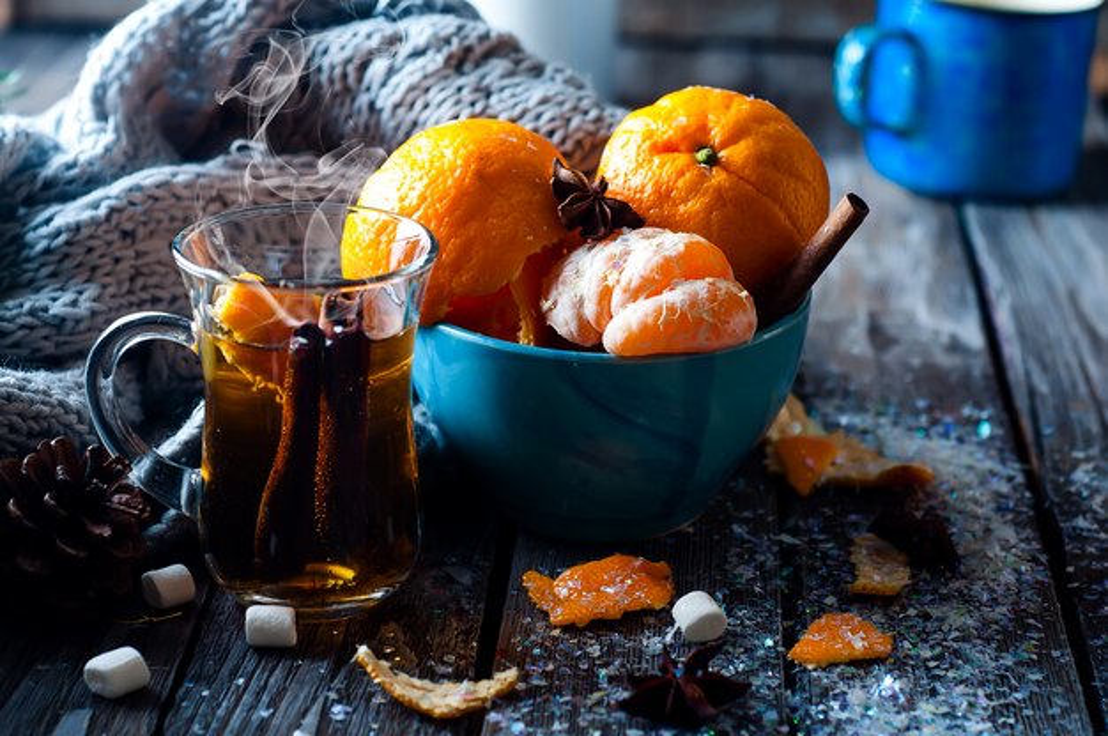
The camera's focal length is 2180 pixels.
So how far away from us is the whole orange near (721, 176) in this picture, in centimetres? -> 68.5 cm
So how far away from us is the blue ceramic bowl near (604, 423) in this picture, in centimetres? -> 67.2 cm
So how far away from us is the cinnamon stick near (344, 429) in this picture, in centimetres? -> 64.1 cm
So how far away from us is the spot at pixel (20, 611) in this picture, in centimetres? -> 66.6 cm
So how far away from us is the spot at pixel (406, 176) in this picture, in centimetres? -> 68.6 cm
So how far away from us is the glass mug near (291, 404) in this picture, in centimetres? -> 63.7 cm
